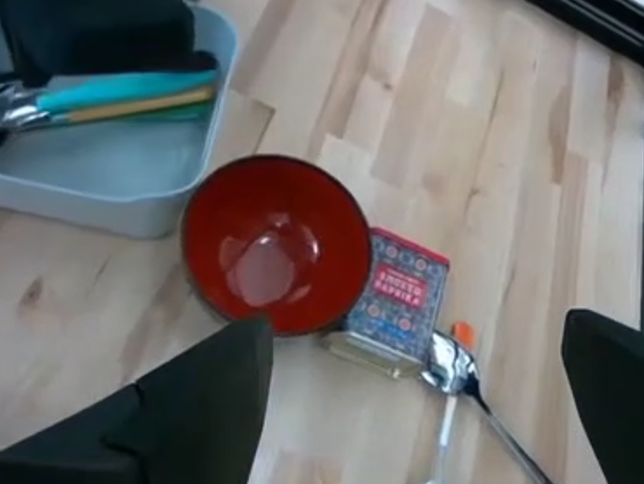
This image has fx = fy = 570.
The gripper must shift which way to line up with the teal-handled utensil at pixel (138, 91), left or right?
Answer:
left
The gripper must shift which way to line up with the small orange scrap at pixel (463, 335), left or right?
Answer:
right
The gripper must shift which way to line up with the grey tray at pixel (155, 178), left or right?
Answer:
left
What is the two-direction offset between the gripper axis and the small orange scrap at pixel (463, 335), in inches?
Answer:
2.4 right / 6.3 down
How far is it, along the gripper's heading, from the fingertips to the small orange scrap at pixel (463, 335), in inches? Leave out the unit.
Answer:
10.9
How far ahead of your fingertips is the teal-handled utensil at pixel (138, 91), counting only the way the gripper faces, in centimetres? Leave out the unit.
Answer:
28.0
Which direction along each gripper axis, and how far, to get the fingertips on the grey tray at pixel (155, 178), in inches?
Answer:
6.1 left / 1.5 down / 10.9 forward
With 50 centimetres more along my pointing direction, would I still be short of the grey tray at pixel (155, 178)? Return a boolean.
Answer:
false
